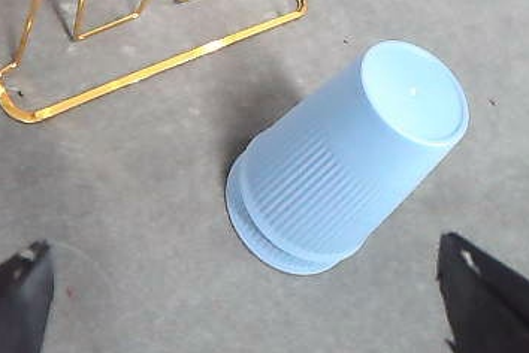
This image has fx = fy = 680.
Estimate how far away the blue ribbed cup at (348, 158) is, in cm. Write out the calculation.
Real size ≈ 6.8 cm
Endpoints: (295, 108), (397, 204)
Apparent size = √((397 - 295)² + (204 - 108)²) = 140 px
Depth = focal length × real size / apparent size = 680 × 6.8 / 140 = 33.0 cm
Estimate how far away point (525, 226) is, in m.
0.471
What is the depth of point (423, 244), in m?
0.429
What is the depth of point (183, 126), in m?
0.402
